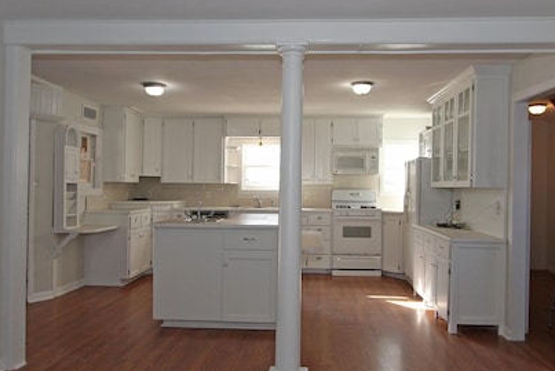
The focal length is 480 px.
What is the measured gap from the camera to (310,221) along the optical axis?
6.94m

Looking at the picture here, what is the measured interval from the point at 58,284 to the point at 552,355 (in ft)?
16.4

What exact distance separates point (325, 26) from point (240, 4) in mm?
605

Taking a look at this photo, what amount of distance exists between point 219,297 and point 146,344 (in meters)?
0.72

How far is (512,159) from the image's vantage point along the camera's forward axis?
162 inches

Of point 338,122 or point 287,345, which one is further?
point 338,122

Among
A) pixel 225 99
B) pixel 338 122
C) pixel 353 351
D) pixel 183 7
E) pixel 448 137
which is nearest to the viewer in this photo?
pixel 183 7

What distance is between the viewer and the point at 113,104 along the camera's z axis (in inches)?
258

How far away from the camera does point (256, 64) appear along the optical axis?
427cm

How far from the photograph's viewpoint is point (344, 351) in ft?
12.4

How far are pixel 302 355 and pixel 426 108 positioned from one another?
401 centimetres

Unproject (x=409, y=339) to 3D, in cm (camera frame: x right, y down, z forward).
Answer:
(112, 130, 405)

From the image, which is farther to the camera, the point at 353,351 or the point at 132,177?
the point at 132,177

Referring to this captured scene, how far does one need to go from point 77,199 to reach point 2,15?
9.67 feet

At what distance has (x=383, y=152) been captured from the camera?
24.4 ft

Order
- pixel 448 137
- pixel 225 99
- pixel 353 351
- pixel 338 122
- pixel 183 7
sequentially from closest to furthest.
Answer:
pixel 183 7, pixel 353 351, pixel 448 137, pixel 225 99, pixel 338 122

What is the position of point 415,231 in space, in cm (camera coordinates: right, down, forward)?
(161, 53, 557)

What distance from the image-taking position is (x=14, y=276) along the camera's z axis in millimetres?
3407

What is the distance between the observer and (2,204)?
3.37 meters

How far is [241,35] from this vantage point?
3.24 metres

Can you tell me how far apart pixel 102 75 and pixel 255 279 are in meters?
2.56

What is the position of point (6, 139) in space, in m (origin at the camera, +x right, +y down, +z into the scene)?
(-1.87, -0.31, 3.38)

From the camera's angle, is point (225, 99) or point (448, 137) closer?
point (448, 137)
